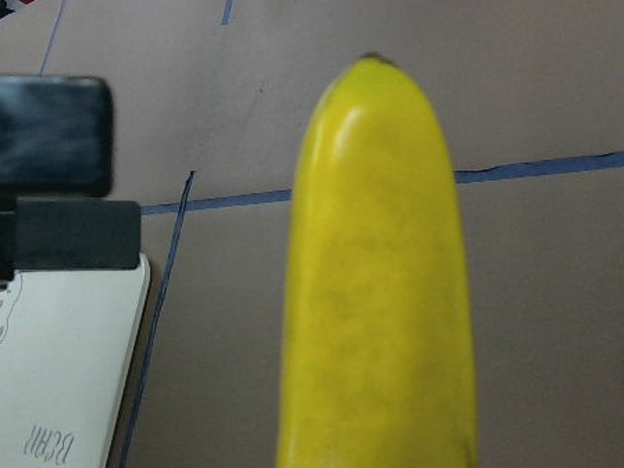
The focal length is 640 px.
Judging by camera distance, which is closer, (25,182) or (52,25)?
(25,182)

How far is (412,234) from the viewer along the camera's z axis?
0.12 meters

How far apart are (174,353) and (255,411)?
0.11m

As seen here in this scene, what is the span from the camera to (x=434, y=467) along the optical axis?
0.11 m

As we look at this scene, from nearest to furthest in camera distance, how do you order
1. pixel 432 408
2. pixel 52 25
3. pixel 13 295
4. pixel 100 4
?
1. pixel 432 408
2. pixel 13 295
3. pixel 100 4
4. pixel 52 25

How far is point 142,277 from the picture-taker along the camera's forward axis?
612 millimetres

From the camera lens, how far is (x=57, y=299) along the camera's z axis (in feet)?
2.31

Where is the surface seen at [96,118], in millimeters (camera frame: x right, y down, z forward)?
(-46, -25, 135)

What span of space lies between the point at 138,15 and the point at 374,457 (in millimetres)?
796

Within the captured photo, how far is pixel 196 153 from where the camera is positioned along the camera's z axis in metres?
0.63

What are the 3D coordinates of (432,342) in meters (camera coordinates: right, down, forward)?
(0.021, 0.019, 0.114)

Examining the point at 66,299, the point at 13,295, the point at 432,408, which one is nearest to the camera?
the point at 432,408

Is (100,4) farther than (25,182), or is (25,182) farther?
(100,4)

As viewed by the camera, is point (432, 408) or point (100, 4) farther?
point (100, 4)

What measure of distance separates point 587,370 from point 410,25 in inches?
11.62

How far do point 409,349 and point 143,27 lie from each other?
76.1cm

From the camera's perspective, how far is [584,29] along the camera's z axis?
41.5 cm

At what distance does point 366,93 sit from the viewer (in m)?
0.13

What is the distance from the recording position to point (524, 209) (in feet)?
1.32

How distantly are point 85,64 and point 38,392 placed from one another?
1.427 ft

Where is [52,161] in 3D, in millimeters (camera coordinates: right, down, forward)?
(-53, -15, 130)

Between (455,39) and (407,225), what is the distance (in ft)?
1.30

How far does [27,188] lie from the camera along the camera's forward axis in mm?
129
